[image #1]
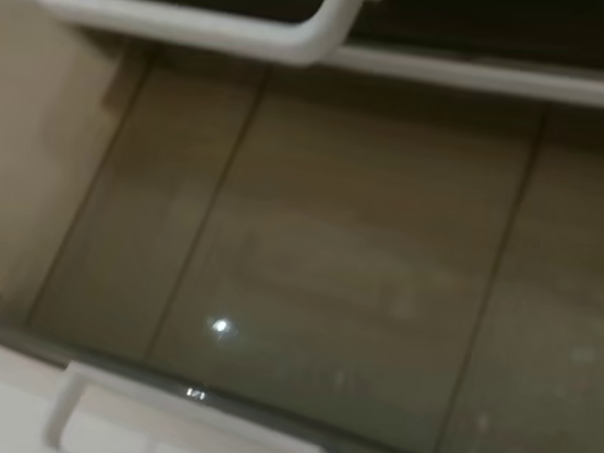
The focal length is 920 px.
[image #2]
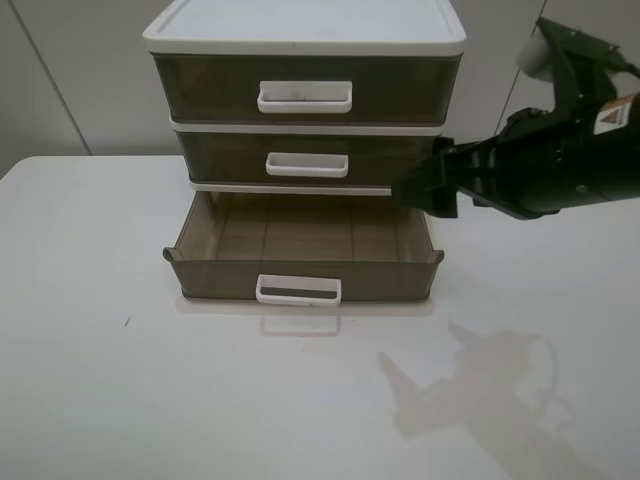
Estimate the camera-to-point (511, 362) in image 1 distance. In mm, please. About 340 mm
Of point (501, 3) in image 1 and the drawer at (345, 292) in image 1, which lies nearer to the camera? Point (501, 3) in image 1
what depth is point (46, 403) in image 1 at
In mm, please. About 418 mm
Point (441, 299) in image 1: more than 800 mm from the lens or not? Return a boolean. False
